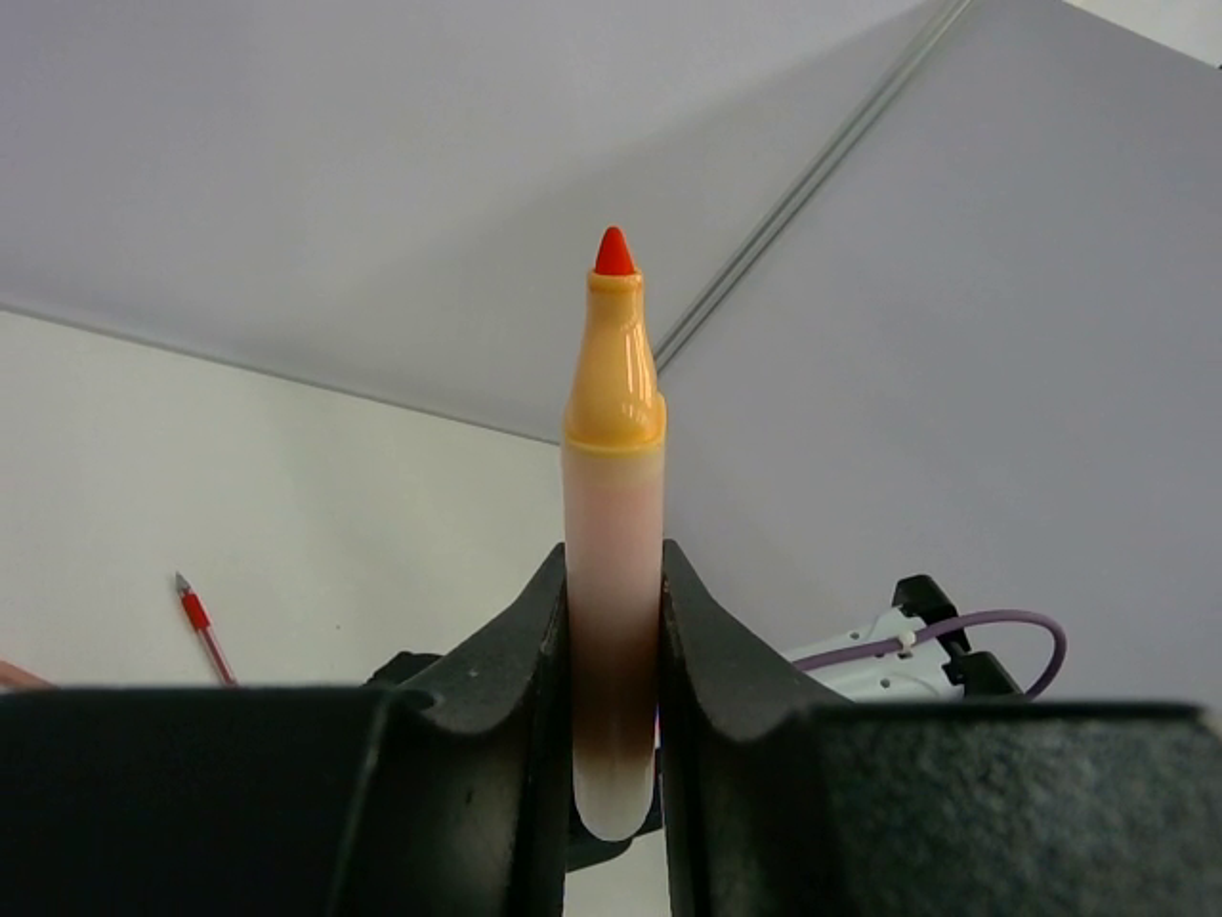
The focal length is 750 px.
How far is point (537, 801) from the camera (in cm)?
7.0
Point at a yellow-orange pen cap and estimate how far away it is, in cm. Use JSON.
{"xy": [617, 405], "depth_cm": 9.4}
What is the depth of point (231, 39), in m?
0.633
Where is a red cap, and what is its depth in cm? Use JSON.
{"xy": [613, 262], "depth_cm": 9.1}
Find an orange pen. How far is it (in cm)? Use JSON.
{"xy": [613, 447], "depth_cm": 9.6}
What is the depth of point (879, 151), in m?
1.063
